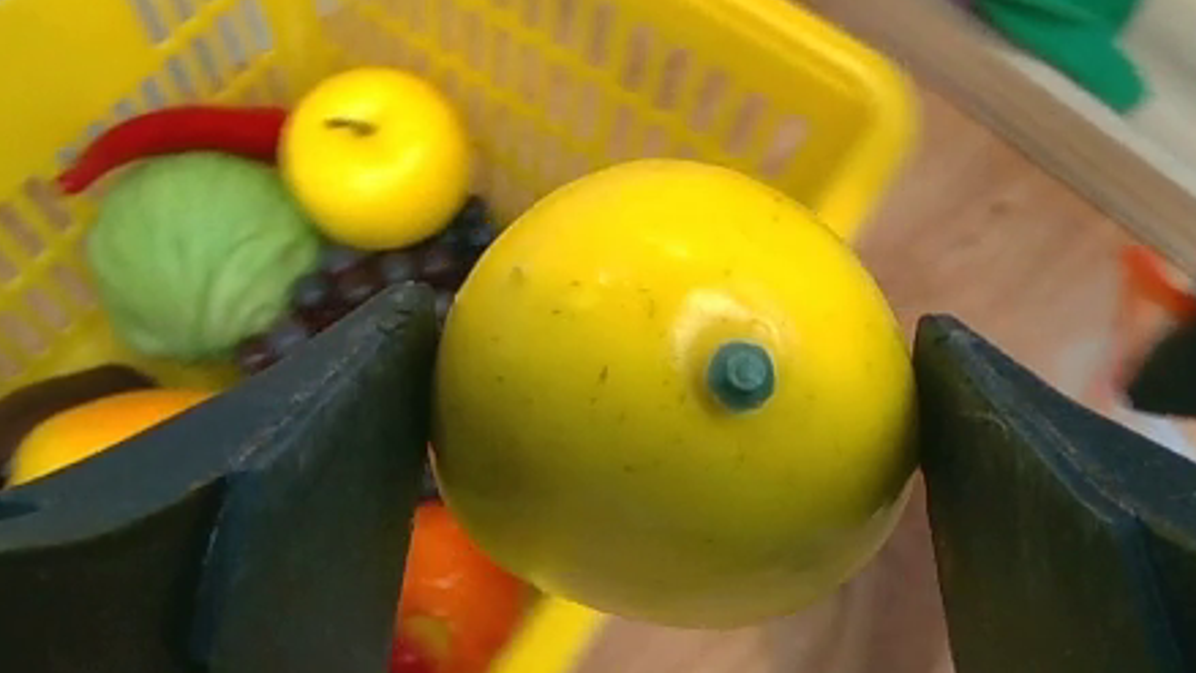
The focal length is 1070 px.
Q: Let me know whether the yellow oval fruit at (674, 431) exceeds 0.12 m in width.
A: no
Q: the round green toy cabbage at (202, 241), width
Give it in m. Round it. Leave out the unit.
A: 0.09
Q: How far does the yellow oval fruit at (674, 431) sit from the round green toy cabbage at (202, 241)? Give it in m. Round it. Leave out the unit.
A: 0.38
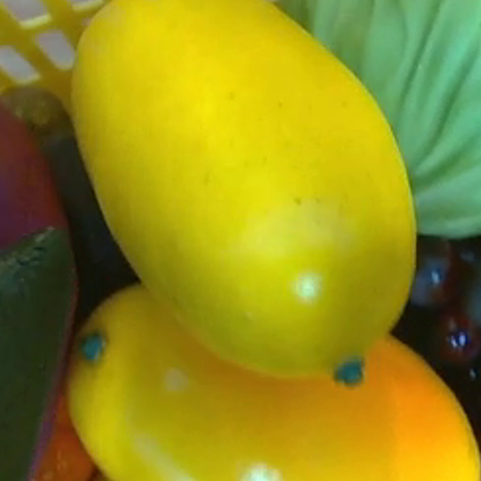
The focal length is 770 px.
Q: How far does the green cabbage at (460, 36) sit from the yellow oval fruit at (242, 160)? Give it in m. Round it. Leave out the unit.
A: 0.08
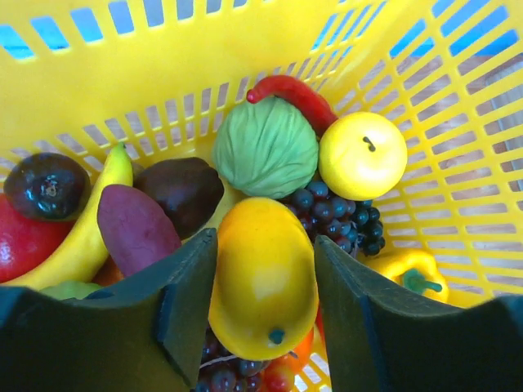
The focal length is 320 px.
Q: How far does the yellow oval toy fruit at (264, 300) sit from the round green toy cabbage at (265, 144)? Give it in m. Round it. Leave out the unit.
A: 0.16
